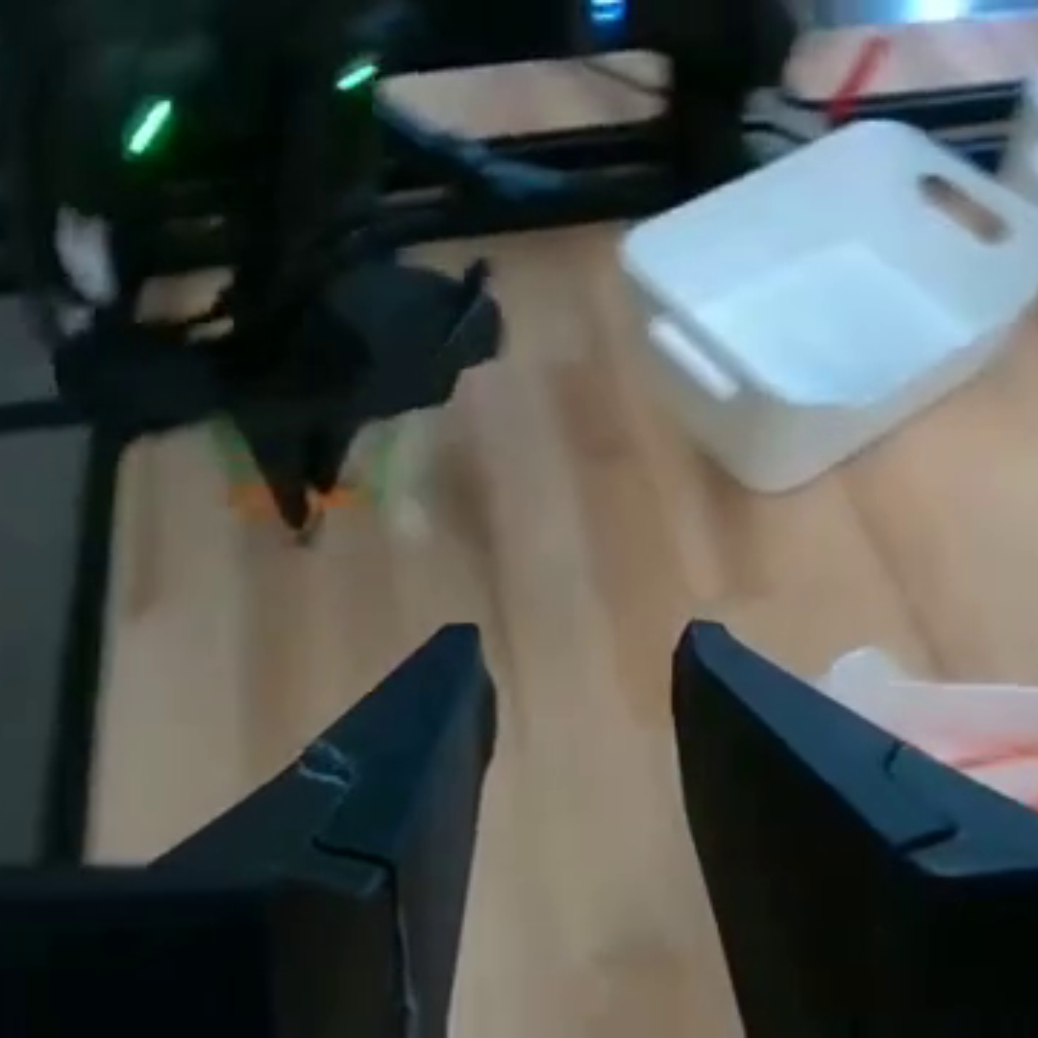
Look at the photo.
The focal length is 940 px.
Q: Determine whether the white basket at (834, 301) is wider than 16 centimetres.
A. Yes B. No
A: A. Yes
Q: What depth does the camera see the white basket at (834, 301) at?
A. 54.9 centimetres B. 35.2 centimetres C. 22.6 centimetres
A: A. 54.9 centimetres
